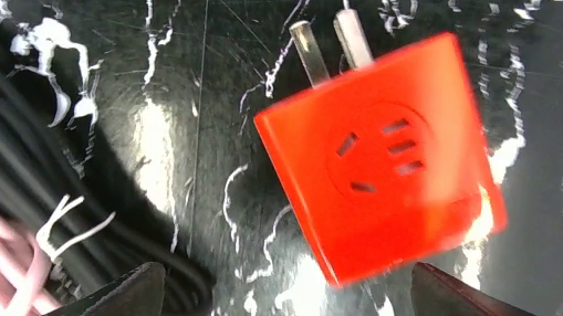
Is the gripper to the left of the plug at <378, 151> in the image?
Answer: Yes
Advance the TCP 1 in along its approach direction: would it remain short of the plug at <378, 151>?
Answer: No
